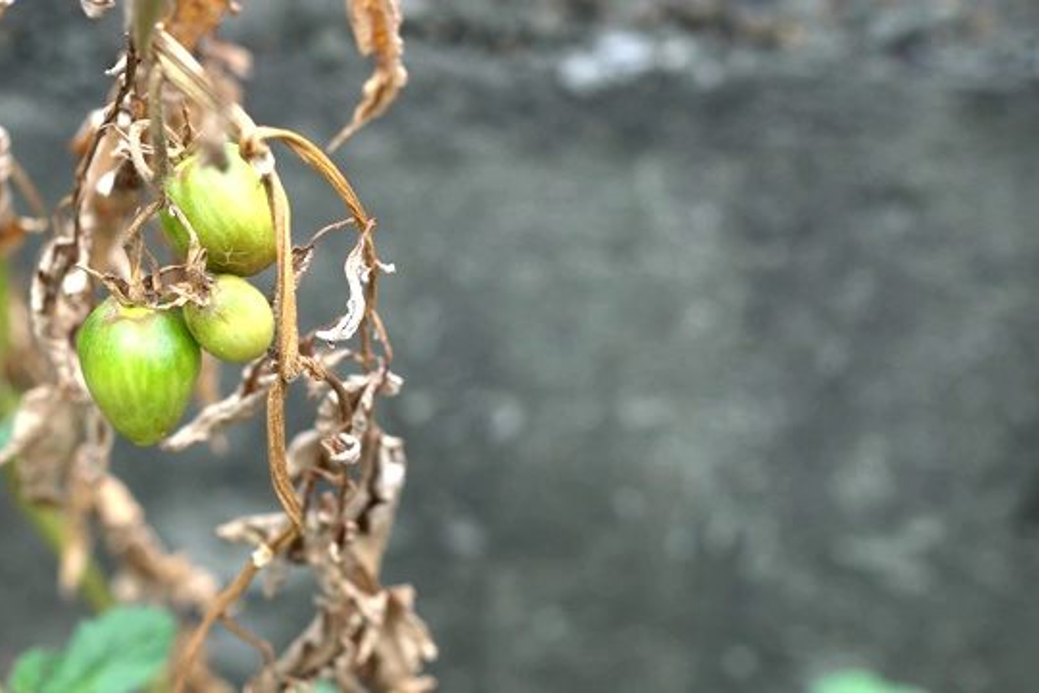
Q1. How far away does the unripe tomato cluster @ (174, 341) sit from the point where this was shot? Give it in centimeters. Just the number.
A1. 53.2

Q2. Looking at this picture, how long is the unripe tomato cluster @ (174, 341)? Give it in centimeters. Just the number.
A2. 8.1

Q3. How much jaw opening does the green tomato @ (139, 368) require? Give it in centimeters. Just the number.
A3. 4.1

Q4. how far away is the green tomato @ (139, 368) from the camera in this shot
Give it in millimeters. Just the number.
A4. 528

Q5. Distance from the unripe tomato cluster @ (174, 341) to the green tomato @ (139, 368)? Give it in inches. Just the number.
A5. 0.5

